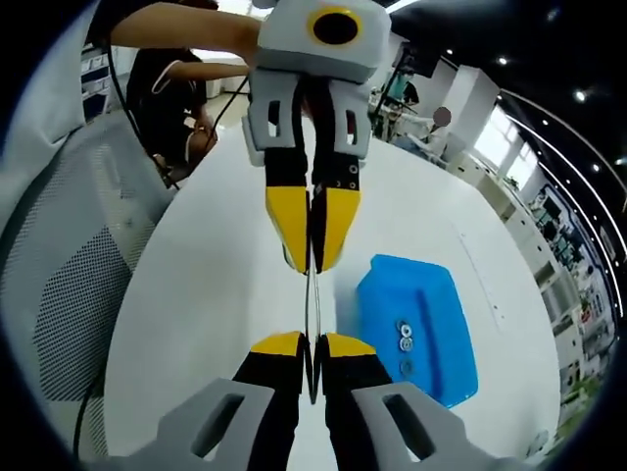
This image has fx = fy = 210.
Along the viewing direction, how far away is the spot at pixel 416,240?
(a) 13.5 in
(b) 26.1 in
a
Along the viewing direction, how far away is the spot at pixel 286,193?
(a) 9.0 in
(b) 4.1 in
b
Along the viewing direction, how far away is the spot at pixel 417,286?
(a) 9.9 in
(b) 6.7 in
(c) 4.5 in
a
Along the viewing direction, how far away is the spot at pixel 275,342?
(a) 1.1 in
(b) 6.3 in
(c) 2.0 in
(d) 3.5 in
d
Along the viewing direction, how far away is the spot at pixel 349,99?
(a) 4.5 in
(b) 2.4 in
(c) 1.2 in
a
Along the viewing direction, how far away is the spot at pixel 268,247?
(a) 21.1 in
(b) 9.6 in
b
